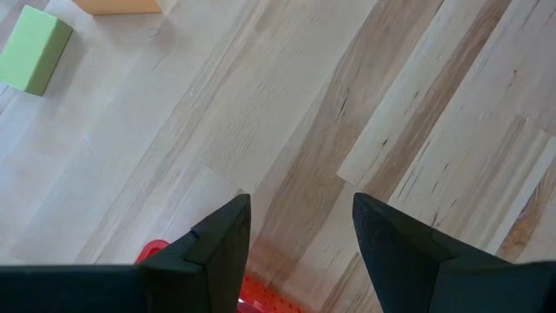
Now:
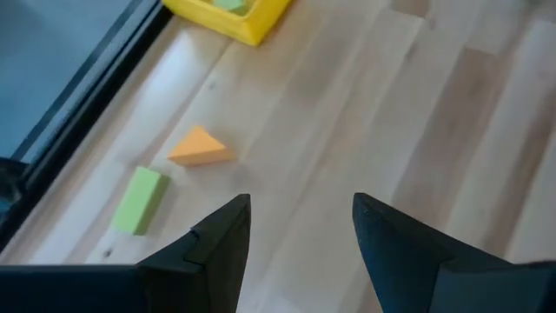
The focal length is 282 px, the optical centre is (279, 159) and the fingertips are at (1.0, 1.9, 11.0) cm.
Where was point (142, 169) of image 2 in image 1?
[30, 10]
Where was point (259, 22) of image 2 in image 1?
out of view
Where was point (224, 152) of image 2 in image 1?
[146, 2]
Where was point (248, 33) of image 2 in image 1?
out of view
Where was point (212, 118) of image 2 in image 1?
out of view
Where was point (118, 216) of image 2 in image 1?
[0, 69]
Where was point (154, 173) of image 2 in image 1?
[49, 18]
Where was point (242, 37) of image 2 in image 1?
out of view
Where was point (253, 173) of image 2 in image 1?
[180, 33]
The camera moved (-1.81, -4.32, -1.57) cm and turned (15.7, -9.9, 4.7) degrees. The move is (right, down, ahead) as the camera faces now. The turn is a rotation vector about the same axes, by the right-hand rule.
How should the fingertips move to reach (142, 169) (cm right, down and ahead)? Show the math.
Match in image 1: (30, 10)
Lens distortion: small
Without the rotation = (30, 10) rotated by (-15.7, 9.9, -4.7) degrees = (115, 124)
Parallax in y = 124 - 169 = -45 px
Pixels from centre = 124 - 159 = -35 px
Depth = (focal length * move down - pixels from centre * move ahead) / parallax = (282 * (-4.32) - (-35) * (-1.57)) / (-45) = (-1218.24 - 54.95) / (-45) = -1273.19 / (-45) = 28.3 cm
Right of the camera: about -14.0 cm
Down from the camera: about 1.1 cm
From the fingertips = (right, down, depth) - fingertips = (-14.0, 1.1, 28.3) - (1.0, 1.9, 11.0) = (-15.0, -0.8, 17.3) cm
If I closed now, would that point be between the fingertips? no
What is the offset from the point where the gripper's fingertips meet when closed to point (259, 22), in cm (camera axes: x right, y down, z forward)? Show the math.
Match in image 1: out of view, so can't triangulate
Depth: about 28.5 cm
Right of the camera = (x - centre x) * depth / focal length = (259 - 279) * 28.5 / 282 = -2.0 cm
Down from the camera = (y - centre y) * depth / focal length = (22 - 159) * 28.5 / 282 = -13.8 cm
From the fingertips = (right, down, depth) - fingertips = (-2.0, -13.8, 28.5) - (1.0, 1.9, 11.0) = (-3.0, -15.7, 17.5) cm
If I closed now, would that point be between the fingertips? no
